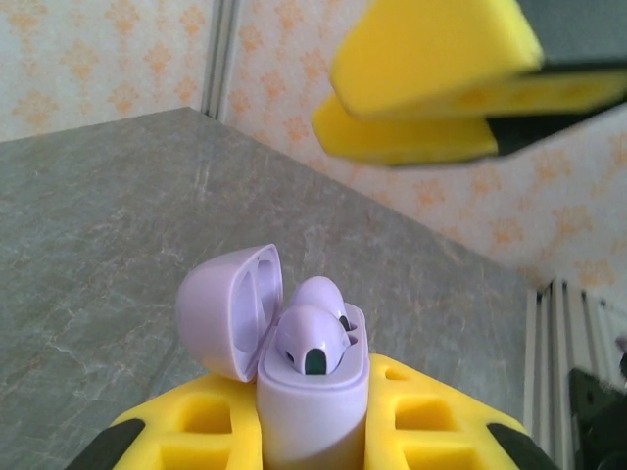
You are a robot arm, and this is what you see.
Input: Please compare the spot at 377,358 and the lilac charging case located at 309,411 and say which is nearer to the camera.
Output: The lilac charging case located at 309,411
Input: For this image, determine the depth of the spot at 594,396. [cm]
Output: Approx. 42.3 centimeters
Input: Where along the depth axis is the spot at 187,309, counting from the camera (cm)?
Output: Approx. 6.6 centimeters
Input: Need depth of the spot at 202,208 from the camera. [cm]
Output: Approx. 51.4 centimeters
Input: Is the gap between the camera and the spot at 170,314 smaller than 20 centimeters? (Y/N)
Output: N
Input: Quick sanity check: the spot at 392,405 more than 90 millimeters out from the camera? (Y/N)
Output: N
